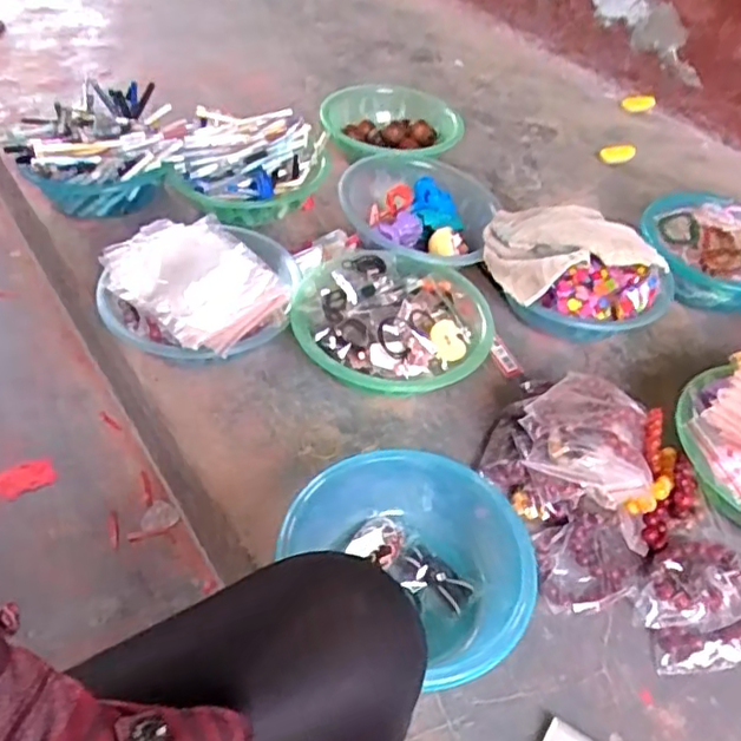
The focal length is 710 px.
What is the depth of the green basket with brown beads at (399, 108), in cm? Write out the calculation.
Edge pixels: (321, 125), (461, 117)
Actual size: about 23.6 cm
Size in the image = sqrt((461 - 321)^2 + (125 - 117)^2) = 140 px
Depth = focal length * actual size / size in the image = 710 * 23.6 / 140 = 119.7 cm
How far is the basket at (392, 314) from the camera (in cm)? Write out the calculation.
Edge pixels: (290, 322), (494, 322)
Actual size: about 24.8 cm
Size in the image = 494 - 290 = 204 px
Depth = focal length * actual size / size in the image = 710 * 24.8 / 204 = 86.3 cm
